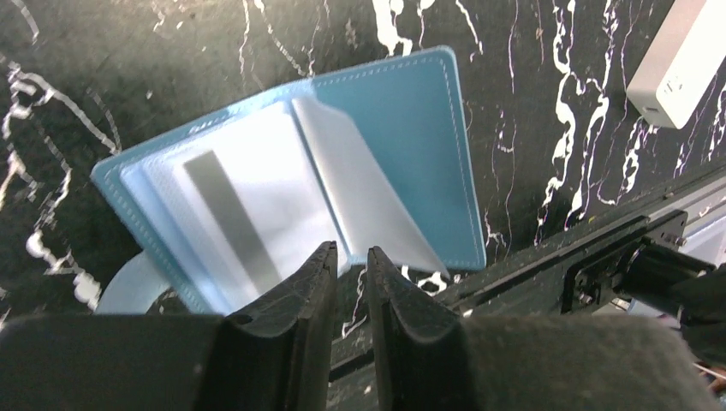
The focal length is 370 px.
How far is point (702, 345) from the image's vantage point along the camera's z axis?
0.304m

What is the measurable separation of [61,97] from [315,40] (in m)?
0.102

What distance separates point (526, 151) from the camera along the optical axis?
262 millimetres

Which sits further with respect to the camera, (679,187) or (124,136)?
(679,187)

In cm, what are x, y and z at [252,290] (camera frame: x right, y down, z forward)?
(-4.9, 3.9, 17.5)

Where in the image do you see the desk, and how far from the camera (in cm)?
(548, 128), 26.6 cm

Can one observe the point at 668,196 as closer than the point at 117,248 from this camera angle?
No

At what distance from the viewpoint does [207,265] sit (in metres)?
0.163

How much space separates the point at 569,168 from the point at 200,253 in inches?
10.96

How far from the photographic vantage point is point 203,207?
15.2cm

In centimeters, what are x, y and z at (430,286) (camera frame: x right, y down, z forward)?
(5.2, 5.5, 26.2)

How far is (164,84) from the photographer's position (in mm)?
146

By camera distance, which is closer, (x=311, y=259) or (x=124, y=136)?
(x=311, y=259)

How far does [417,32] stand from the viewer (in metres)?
0.191

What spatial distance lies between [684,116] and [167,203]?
397mm

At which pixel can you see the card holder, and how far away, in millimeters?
[402,145], 154 millimeters

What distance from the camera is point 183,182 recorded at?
0.145 metres

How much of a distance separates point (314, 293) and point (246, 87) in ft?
0.351

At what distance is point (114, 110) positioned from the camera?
14.1 centimetres
